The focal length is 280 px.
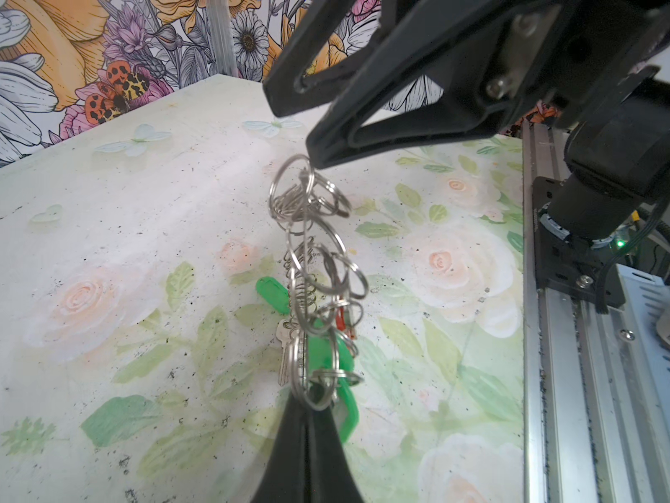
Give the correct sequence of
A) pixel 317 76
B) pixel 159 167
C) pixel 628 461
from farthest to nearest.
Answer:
pixel 159 167 > pixel 628 461 > pixel 317 76

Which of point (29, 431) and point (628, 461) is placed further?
point (628, 461)

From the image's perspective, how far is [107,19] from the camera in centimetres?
47.3

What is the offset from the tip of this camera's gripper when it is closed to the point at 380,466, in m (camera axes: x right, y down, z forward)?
(0.039, 0.086, 0.102)

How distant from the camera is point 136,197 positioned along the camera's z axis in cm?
35.7

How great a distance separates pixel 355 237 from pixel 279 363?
163 millimetres

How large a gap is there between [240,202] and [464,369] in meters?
0.301

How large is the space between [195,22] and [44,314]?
706mm

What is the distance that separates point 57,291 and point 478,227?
1.537ft

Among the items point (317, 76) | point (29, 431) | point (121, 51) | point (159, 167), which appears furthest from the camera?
point (121, 51)

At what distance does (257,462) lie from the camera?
0.622ft

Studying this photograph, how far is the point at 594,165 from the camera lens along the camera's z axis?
0.280 m

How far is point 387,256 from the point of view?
321 mm

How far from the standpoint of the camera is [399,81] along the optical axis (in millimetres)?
86

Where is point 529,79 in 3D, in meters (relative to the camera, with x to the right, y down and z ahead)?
(0.063, -0.053, 0.098)

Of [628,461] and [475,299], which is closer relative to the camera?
[628,461]

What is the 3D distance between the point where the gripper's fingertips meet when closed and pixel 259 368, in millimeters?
149

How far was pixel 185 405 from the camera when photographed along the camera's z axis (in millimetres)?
206

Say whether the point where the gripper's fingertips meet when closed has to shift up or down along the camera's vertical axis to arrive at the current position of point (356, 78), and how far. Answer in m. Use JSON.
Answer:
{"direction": "up", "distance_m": 0.094}

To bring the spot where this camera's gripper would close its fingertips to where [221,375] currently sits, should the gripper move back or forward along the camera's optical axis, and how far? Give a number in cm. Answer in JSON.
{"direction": "forward", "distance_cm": 12.7}

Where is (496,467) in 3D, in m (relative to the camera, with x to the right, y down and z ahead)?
(0.107, 0.135, 0.206)

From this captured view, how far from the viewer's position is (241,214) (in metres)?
0.350

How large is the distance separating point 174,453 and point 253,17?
0.822m

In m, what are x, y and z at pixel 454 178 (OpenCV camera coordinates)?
(0.174, -0.102, 0.434)

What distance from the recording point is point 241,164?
423mm

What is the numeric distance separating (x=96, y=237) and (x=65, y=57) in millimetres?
376

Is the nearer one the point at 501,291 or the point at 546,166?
the point at 501,291
